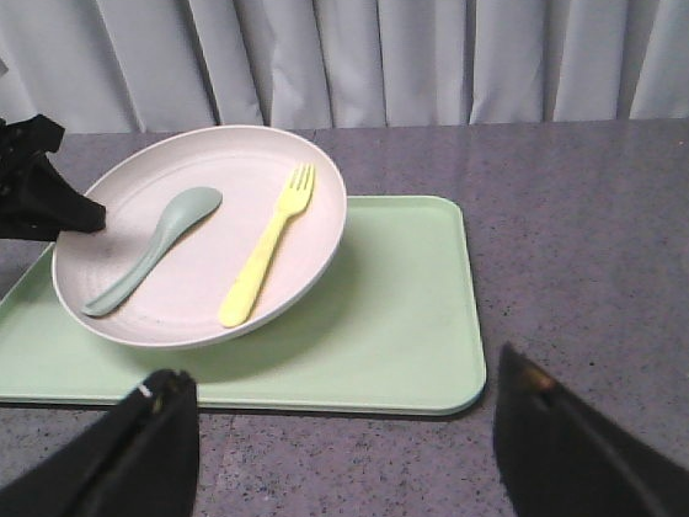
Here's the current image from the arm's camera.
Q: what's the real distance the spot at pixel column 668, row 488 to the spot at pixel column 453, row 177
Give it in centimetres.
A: Around 59.3 cm
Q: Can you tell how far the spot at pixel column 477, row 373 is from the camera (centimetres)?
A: Around 40.2 cm
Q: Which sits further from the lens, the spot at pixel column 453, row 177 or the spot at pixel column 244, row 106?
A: The spot at pixel column 244, row 106
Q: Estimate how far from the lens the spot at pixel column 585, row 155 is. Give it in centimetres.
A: Around 67.3 cm
